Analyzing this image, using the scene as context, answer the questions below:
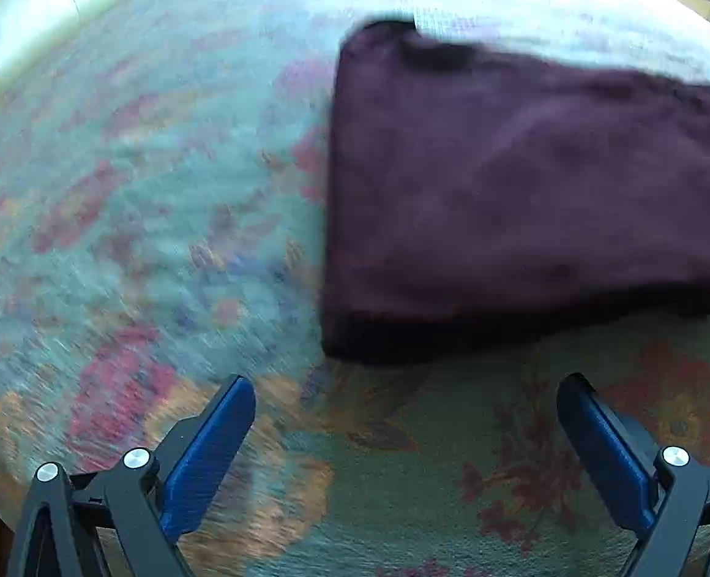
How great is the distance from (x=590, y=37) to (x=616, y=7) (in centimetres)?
34.3

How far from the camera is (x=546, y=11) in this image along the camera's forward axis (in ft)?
1.23

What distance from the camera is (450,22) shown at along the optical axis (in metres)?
0.33

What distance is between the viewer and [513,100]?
0.17m

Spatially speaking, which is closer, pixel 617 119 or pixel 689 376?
pixel 689 376

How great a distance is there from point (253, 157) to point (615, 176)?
0.636 feet

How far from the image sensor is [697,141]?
0.15 meters

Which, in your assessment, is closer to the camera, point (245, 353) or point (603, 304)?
point (603, 304)

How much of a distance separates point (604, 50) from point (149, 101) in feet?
1.61

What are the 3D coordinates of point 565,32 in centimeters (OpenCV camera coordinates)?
(24.8, -31.6, 32.5)

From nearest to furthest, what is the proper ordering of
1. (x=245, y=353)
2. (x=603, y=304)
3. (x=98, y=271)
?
(x=603, y=304) → (x=245, y=353) → (x=98, y=271)

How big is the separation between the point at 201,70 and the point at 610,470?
0.41 metres

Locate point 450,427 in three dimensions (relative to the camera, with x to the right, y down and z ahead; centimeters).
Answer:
(3.1, 4.7, 11.8)

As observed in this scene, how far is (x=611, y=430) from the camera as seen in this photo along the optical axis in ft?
0.24

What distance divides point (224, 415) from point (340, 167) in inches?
4.03

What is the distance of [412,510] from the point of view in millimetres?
104

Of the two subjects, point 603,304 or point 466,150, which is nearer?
point 603,304

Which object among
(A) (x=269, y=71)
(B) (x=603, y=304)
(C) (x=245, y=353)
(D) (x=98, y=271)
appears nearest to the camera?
(B) (x=603, y=304)

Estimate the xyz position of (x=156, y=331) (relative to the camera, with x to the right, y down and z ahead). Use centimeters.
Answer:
(-8.9, 1.9, 15.0)

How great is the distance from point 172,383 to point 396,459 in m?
0.09

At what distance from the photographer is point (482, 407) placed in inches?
4.73

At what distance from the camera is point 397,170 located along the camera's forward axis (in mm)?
143

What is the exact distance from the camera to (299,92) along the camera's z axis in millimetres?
248
